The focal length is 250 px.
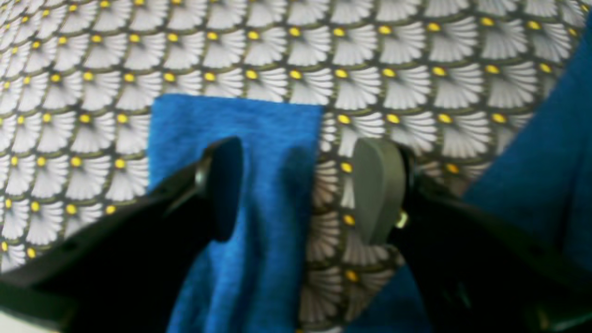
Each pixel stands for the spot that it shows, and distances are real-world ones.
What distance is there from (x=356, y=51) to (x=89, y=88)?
0.173 meters

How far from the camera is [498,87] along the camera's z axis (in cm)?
13.8

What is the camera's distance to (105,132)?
0.156 metres

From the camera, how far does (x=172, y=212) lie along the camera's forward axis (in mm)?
73

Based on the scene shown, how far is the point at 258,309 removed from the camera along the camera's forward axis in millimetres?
128

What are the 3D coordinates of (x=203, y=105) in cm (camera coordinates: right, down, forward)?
(-5.9, -3.8, 15.3)

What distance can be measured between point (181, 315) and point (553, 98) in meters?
0.227

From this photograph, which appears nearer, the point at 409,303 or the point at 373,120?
the point at 409,303

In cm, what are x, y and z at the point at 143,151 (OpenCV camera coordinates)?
(-9.5, -1.0, 15.1)

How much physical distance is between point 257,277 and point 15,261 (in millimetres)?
150

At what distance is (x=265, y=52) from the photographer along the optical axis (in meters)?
0.156

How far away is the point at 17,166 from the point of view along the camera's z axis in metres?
0.158

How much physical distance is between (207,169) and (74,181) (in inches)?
5.12

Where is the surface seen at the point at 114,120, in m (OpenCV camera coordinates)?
(-0.117, -0.030, 0.157)

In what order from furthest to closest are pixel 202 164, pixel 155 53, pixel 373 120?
pixel 155 53 → pixel 373 120 → pixel 202 164

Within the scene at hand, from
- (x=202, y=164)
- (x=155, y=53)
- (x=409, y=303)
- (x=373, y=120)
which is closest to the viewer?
(x=202, y=164)

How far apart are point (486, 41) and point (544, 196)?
9.1 cm

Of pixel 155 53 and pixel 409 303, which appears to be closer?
pixel 409 303

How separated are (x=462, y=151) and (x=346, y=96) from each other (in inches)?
2.74

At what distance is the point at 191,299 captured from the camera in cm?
13.1

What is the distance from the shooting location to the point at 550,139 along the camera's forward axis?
0.414 ft

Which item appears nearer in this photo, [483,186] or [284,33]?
[483,186]

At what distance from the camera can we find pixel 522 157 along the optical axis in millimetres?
127
